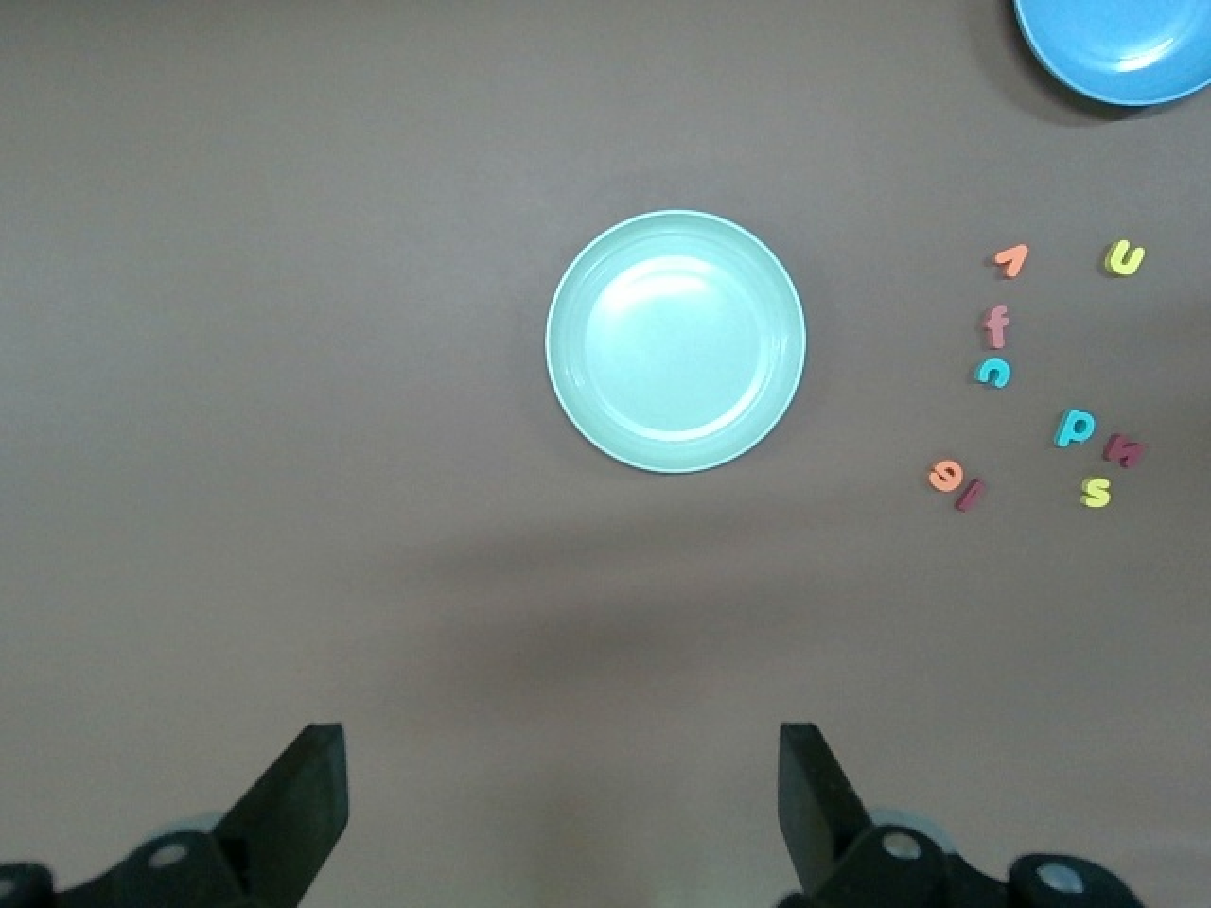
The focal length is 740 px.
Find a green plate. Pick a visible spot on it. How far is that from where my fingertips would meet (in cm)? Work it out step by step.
Where the fingertips would meet: pixel (565, 739), depth ~ 16.4 cm
Green plate: pixel (674, 341), depth ~ 57.2 cm
Ahead = object depth - fingertip depth = 57.2 - 16.4 = 40.8 cm
Right of the fingertips ~ 6.0 cm
Down from the fingertips ~ -15.7 cm
Distance = sqrt(ahead**2 + right**2 + down**2) = sqrt(40.8**2 + 6.0**2 + (-15.7)**2) = 44.1 cm
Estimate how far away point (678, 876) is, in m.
0.650
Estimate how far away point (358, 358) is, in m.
0.578
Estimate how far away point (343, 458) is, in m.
0.590
